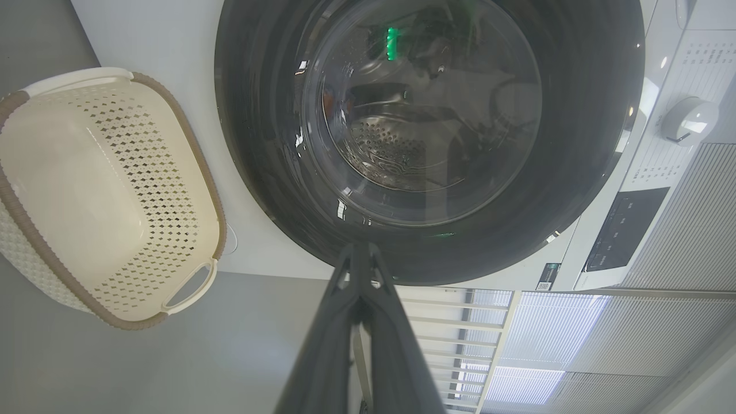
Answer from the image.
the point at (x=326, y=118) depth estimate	369 millimetres
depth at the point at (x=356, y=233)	411 millimetres
